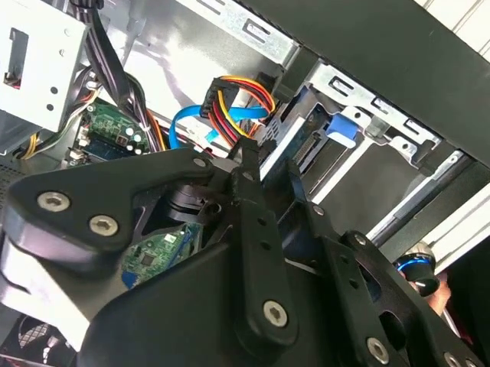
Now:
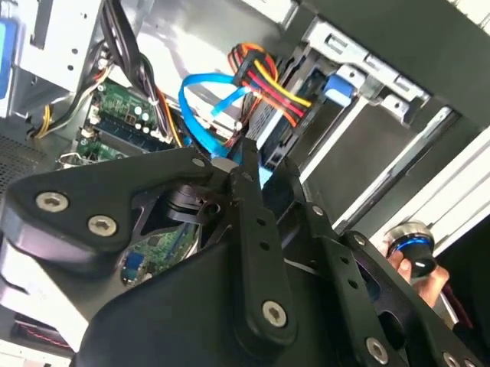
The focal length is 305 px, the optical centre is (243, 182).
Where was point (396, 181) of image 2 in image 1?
[403, 225]
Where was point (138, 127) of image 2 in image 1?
[130, 148]
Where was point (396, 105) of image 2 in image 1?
[405, 146]
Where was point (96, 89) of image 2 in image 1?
[86, 109]
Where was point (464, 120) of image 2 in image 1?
[477, 164]
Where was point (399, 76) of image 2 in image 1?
[409, 119]
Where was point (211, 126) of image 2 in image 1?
[206, 147]
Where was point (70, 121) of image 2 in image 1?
[59, 142]
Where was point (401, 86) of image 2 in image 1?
[411, 129]
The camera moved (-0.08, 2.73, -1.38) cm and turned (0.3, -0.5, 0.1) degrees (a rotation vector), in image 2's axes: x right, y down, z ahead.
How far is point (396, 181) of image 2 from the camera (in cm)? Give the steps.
In image 1: (403, 225)
Lens distortion: small
With the camera's turn undone = (403, 225) rotated by (-0.3, 0.5, -0.1) degrees = (407, 227)
Disparity in y = 227 - 181 = 46 px
Pixels from centre = 227 - 182 = 45 px
Depth = (focal length * move down - pixels from centre * move ahead) / disparity = (305 * 2.73 - 45 * (-1.38)) / 46 = (832.65 - (-62.1)) / 46 = 894.75 / 46 = 19.5 cm
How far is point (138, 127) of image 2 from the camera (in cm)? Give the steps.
In image 1: (130, 148)
Lens distortion: small
With the camera's turn undone = (130, 148) rotated by (-0.3, 0.5, -0.1) degrees = (133, 150)
Disparity in y = 150 - 127 = 23 px
Pixels from centre = 150 - 182 = -32 px
Depth = (focal length * move down - pixels from centre * move ahead) / disparity = (305 * 2.73 - (-32) * (-1.38)) / 23 = (832.65 - 44.16) / 23 = 788.49 / 23 = 34.3 cm
